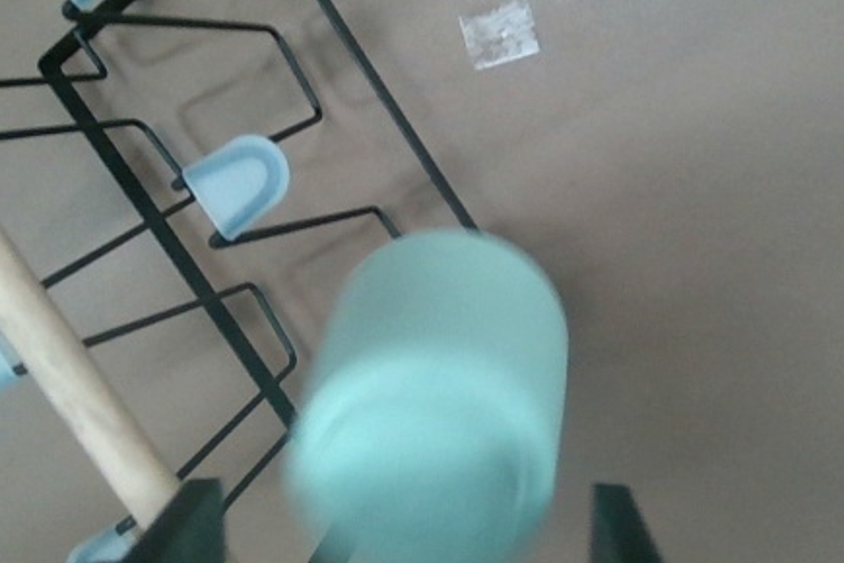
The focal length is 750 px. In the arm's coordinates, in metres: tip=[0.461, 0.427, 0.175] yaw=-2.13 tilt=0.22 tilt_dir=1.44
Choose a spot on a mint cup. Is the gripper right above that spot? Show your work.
Mint cup: pixel (435, 406)
Going straight down, the gripper lands at: (440, 452)
Error right in the picture ≈ -0.002 m
Error up in the picture ≈ 0.011 m
Picture right, in the arm's axes = (cos(yaw), sin(yaw)) = (cos(-2.13), sin(-2.13)) = (-0.531, -0.848)
Picture up, in the arm's axes = (-sin(yaw), cos(yaw)) = (0.848, -0.531)
Move = error right × picture right + error up × picture up = -0.002 × (-0.531, -0.848) + 0.011 × (0.848, -0.531) = (0.010, -0.004) m
Target = tip + move = (0.461, 0.427) + (0.010, -0.004) = (0.471, 0.423) m
Length of the move = √(0.010² + (-0.004)²) = 0.011 m
Lined up (within 0.02 m)? 0.011 < 0.02, so yes
